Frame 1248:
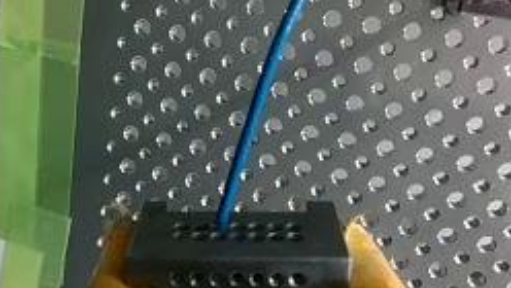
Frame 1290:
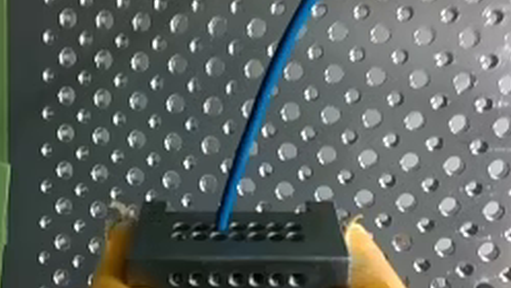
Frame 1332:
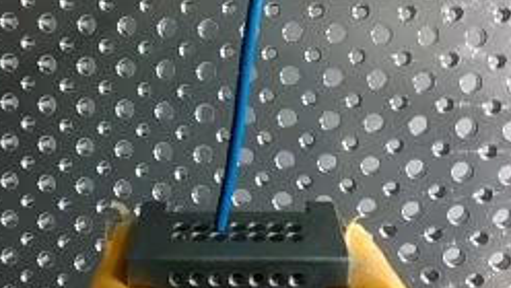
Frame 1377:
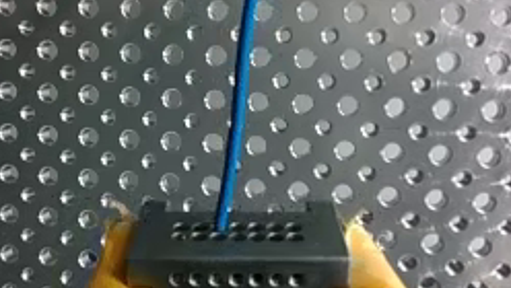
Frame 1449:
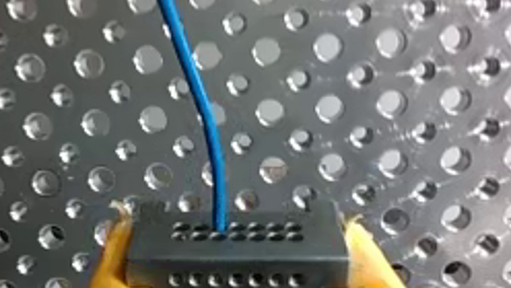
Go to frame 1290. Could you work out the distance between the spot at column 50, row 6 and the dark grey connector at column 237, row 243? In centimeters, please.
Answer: Approximately 24.2 centimetres.
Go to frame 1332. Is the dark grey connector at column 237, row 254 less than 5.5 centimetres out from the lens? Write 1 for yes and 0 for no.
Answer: 0
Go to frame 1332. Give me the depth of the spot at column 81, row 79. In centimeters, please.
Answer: Looks like 30.4 centimetres.
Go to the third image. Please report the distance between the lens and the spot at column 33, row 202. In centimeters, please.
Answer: Estimated at 31.4 centimetres.
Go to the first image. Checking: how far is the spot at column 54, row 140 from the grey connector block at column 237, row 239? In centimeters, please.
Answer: They're about 26.0 centimetres apart.
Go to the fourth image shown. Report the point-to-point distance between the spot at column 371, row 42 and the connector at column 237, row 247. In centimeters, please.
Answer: Just about 17.3 centimetres.
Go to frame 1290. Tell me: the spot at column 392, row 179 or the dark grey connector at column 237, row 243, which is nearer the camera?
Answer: The dark grey connector at column 237, row 243.
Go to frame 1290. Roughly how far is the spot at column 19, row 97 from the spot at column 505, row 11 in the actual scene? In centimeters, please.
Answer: Looks like 24.9 centimetres.
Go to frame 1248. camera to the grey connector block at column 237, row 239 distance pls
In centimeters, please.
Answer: Looks like 13.0 centimetres.
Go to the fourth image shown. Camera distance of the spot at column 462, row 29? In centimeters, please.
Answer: It's 26.9 centimetres away.
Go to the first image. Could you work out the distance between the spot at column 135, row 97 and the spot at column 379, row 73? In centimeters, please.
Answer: Looks like 13.6 centimetres.
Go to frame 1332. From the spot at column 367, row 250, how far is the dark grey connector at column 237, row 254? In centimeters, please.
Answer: Around 3.0 centimetres, point to point.
